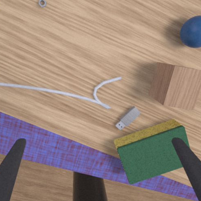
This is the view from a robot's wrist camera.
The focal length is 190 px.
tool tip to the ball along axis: 6.6 inches
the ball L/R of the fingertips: Right
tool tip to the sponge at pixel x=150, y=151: 8.2 inches
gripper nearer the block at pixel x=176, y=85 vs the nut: The block
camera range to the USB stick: 12.1 inches
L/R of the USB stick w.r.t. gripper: Right
